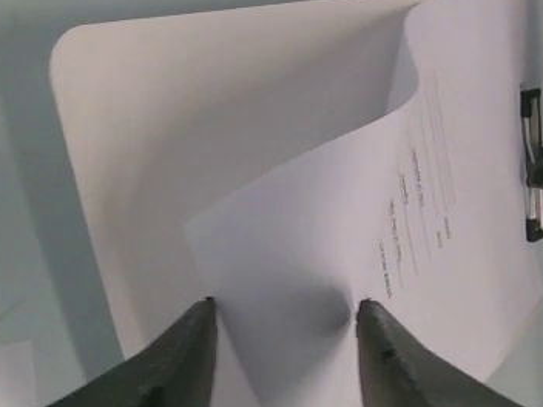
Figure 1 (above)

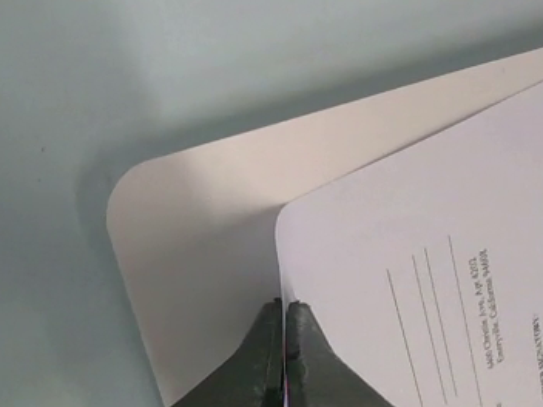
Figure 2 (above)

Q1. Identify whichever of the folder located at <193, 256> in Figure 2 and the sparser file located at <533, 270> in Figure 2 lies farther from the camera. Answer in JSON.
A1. {"result": "sparser file"}

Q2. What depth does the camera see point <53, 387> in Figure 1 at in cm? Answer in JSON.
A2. {"result_cm": 19.4}

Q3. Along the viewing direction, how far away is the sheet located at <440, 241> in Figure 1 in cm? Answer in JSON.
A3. {"result_cm": 30.4}

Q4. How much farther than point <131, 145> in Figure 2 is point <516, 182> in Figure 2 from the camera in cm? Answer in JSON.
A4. {"result_cm": 4.0}

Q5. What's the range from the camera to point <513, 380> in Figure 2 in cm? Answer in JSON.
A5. {"result_cm": 19.6}

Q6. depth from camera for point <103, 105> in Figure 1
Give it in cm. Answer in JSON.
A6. {"result_cm": 20.1}

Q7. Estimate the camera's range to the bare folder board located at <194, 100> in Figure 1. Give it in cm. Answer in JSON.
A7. {"result_cm": 22.4}

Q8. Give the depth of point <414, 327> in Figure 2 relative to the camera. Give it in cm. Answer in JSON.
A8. {"result_cm": 17.0}

